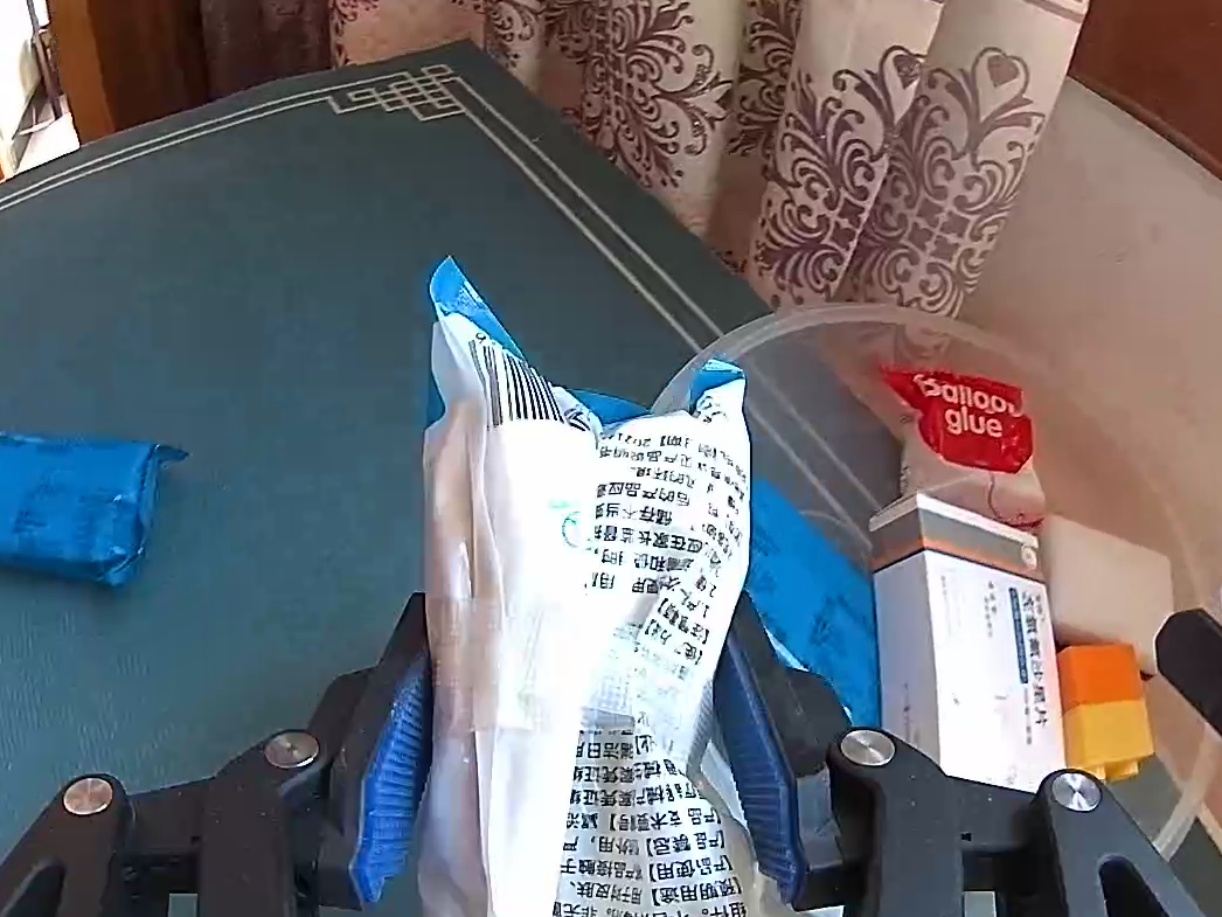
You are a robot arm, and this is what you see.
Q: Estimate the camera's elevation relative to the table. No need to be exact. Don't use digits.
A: Twenty centimetres
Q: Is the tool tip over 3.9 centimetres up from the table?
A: Yes
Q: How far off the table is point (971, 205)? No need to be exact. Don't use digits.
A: Eight centimetres
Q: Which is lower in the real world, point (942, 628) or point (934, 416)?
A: Point (934, 416)
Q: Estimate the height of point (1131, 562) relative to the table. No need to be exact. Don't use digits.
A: Four centimetres
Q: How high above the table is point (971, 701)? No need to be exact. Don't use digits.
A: Four centimetres
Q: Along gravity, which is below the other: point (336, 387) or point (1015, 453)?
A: Point (336, 387)
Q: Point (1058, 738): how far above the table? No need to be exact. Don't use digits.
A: Three centimetres
